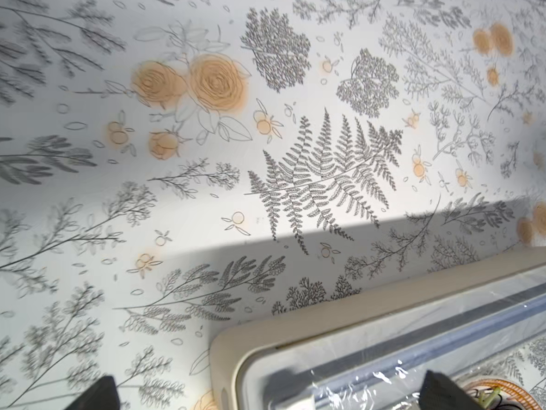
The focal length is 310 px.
### how much left or right till im lined up with the long cream-and-grey dispenser box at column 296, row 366
Answer in cm. Return JSON. Positive means right.
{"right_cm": 1.4}

### Approach-axis distance from fingertips to the long cream-and-grey dispenser box, please. Answer in cm. Return JSON.
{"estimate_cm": 4.0}

